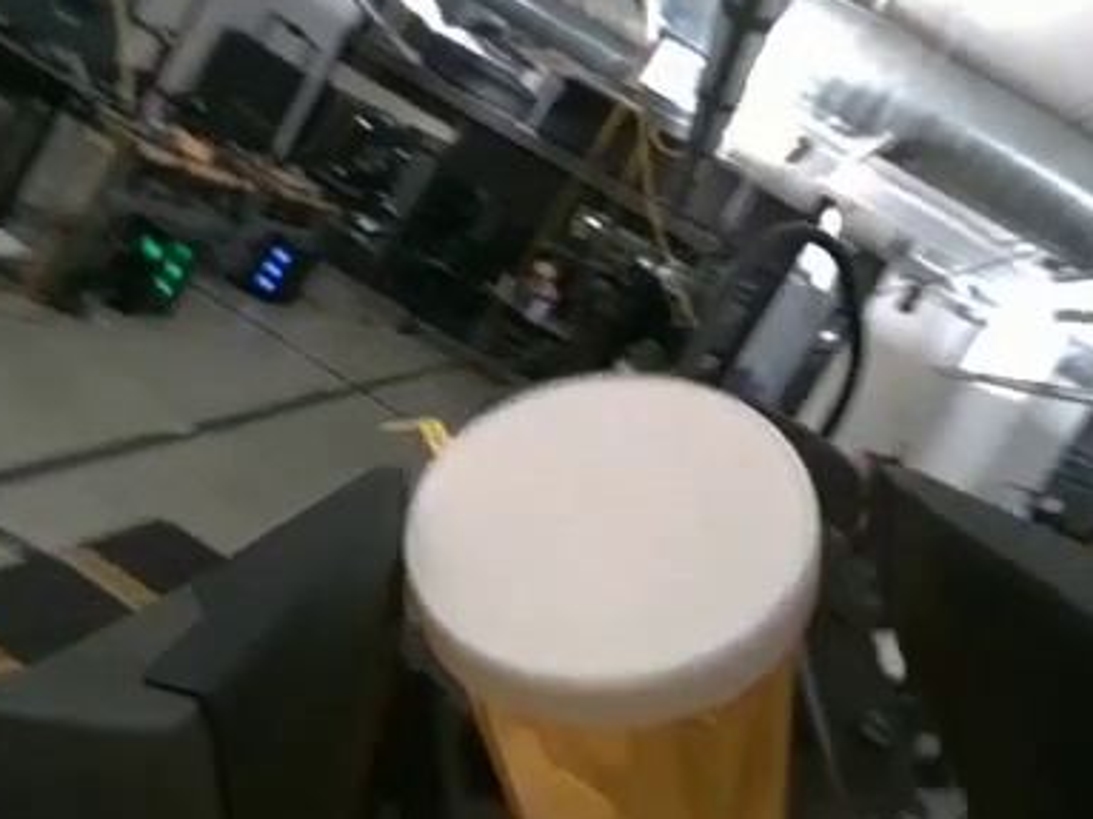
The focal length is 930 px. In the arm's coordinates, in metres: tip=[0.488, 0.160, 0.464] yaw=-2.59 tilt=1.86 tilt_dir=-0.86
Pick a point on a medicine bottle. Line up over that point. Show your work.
Medicine bottle: at (620, 577)
Going straight down, the gripper lands at: (649, 512)
Offset right in the image ≈ -0.003 m
Offset up in the image ≈ -0.020 m
Image right, in the arm's axes = (cos(yaw), sin(yaw)) = (cos(-2.59), sin(-2.59)) = (-0.852, -0.524)
Image up, in the arm's axes = (-sin(yaw), cos(yaw)) = (0.524, -0.852)
Move = offset right · image right + offset up · image up = -0.003 · (-0.852, -0.524) + (-0.020) · (0.524, -0.852) = (-0.008, 0.019) m
Goal = tip + move = (0.488, 0.160) + (-0.008, 0.019) = (0.480, 0.179) m
Length of the move = √((-0.008)² + 0.019²) = 0.021 m
Lined up before moving (within 0.02 m)? 0.021 ≥ 0.02, so no
